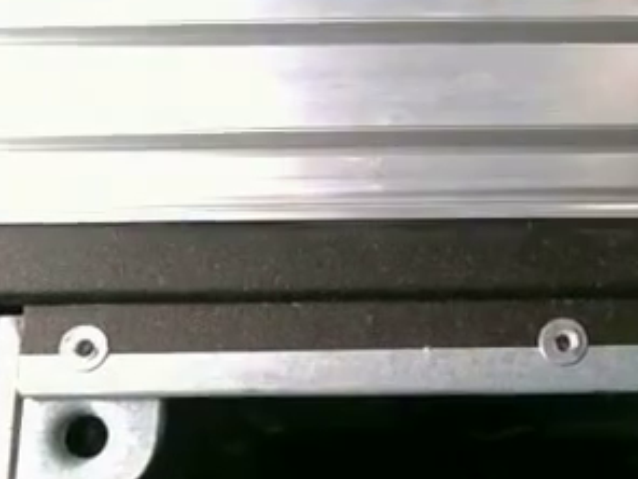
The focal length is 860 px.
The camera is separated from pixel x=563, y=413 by 21 cm.
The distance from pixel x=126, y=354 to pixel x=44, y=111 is 23 cm.
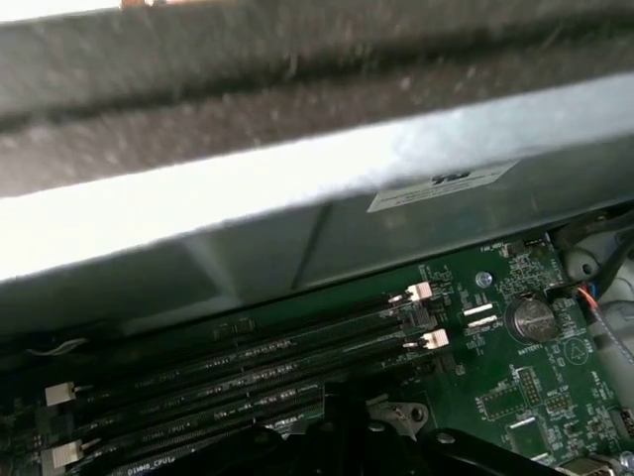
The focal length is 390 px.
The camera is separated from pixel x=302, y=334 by 17 cm.
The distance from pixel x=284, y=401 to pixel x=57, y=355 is 9 cm.
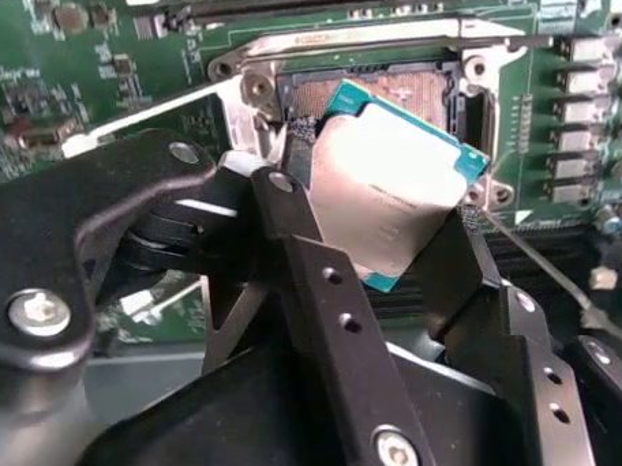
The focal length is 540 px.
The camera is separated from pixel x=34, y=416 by 6 cm.
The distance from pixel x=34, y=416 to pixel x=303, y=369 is 3 cm.
